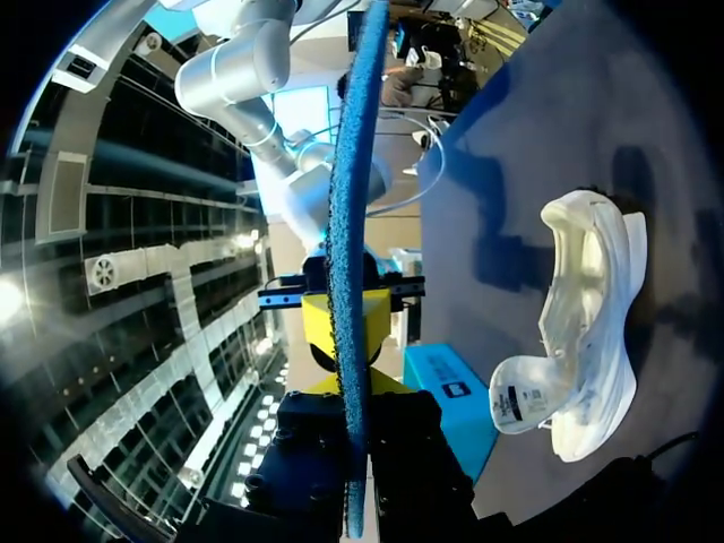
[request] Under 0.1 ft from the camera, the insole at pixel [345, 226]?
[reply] No
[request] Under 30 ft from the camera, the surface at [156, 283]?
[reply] Yes
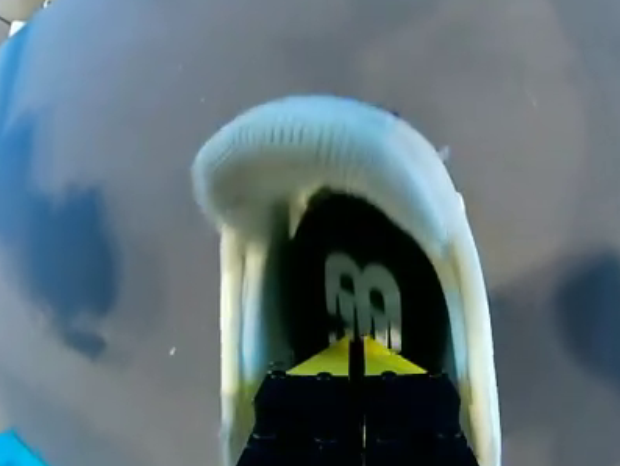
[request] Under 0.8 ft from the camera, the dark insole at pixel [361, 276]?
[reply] Yes
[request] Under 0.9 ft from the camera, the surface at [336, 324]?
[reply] Yes
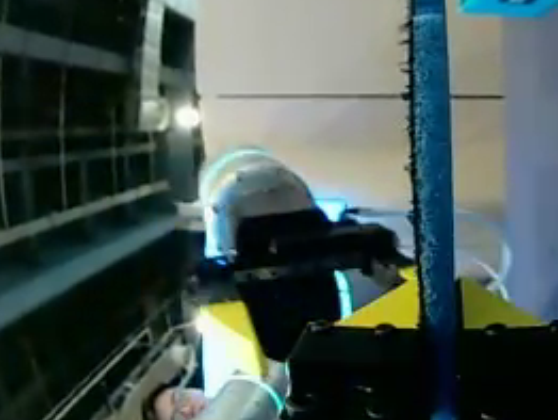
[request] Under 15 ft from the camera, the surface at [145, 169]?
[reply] No
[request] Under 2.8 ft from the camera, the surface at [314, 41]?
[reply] No
